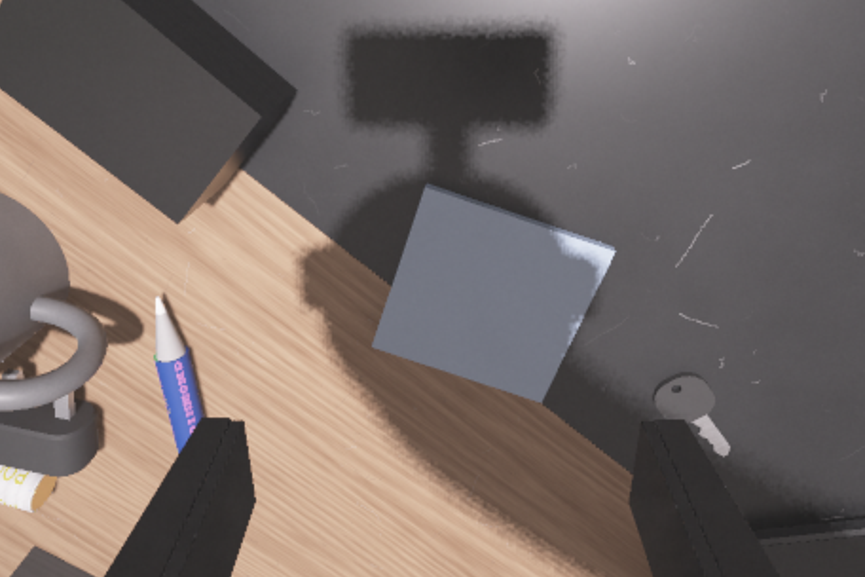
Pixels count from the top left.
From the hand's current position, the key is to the right.
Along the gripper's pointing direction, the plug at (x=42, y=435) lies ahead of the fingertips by 0.14 m.
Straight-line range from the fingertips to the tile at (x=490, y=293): 0.16 m.
